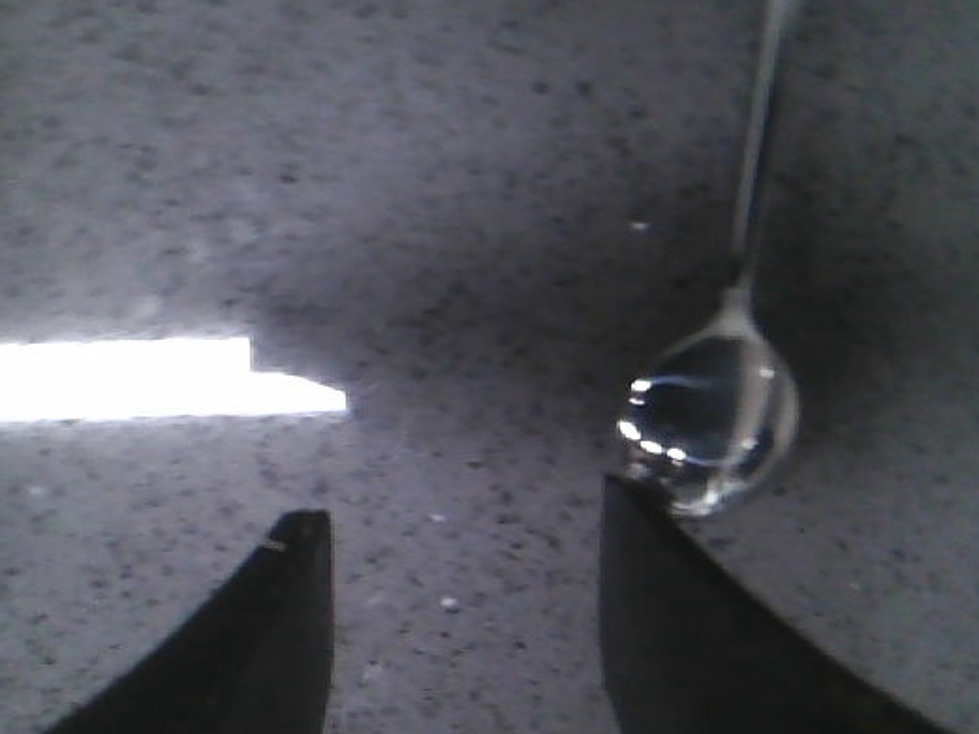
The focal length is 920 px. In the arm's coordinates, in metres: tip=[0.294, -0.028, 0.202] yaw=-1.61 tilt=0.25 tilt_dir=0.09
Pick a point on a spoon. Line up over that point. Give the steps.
Spoon: pixel (707, 427)
Spot straight below the gripper: (485, 423)
Error right in the image ≈ 0.049 m
Error up in the image ≈ -0.001 m
Image right, in the arm's axes = (cos(yaw), sin(yaw)) = (cos(-1.61), sin(-1.61)) = (-0.039, -0.999)
Image up, in the arm's axes = (-sin(yaw), cos(yaw)) = (0.999, -0.039)
Move = error right · image right + error up · image up = 0.049 · (-0.039, -0.999) + (-0.001) · (0.999, -0.039) = (-0.003, -0.049) m
New position = tip + move = (0.294, -0.028) + (-0.003, -0.049) = (0.291, -0.077) m
Distance to move = √((-0.003)² + (-0.049)²) = 0.049 m
Lined up before the move (within 0.02 m)? 0.049 ≥ 0.02, so no
